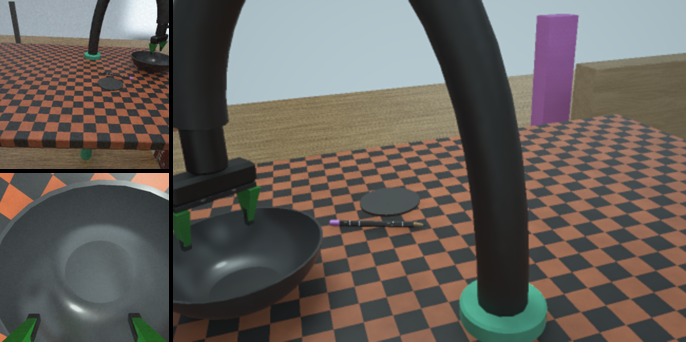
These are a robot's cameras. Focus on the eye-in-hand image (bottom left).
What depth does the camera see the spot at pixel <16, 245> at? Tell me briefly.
Estimated at 0.15 m.
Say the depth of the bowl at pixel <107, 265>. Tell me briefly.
The bowl at pixel <107, 265> sits about 0.19 m away.
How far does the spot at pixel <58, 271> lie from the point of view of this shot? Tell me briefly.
Roughly 0.20 m.
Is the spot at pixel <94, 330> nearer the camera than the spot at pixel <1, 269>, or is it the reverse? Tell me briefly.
The spot at pixel <1, 269> sits closer.
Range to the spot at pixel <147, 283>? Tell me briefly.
Maybe 0.19 m.
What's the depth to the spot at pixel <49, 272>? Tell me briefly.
It's roughly 0.19 m from the lens.
